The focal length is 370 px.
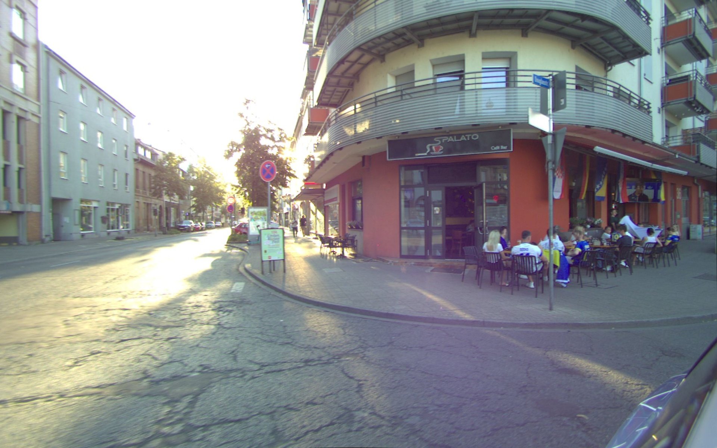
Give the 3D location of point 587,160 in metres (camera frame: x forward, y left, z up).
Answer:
(12.12, -7.66, 1.87)

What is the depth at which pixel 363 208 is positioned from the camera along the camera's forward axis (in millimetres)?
14451

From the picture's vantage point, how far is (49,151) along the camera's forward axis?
86.5ft

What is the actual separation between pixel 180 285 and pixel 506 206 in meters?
9.24

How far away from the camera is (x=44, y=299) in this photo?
7.06 metres

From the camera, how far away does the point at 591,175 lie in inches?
557

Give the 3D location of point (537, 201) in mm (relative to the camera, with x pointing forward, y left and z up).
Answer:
(11245, -5588, 523)

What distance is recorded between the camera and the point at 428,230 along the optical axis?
1188cm

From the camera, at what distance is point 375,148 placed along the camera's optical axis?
41.3ft

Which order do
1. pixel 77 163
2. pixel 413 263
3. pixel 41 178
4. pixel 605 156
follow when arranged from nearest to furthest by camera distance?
pixel 413 263 < pixel 605 156 < pixel 41 178 < pixel 77 163

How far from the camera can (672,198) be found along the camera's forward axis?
18.7 metres

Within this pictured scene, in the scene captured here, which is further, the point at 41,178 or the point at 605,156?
the point at 41,178

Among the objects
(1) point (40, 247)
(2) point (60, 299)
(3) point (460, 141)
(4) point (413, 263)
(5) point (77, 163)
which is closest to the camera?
(2) point (60, 299)

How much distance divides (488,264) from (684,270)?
711 centimetres

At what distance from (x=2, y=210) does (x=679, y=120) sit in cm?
3830

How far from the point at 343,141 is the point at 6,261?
1513cm

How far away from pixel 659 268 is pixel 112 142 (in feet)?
145

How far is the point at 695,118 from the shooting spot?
21617 millimetres

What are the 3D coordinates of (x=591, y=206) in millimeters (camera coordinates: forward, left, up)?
(13777, -8826, 475)

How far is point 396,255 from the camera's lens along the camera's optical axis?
12.3 m

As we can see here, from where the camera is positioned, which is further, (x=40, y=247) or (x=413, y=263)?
(x=40, y=247)

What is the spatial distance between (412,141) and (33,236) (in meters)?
27.2

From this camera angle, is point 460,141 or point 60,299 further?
point 460,141
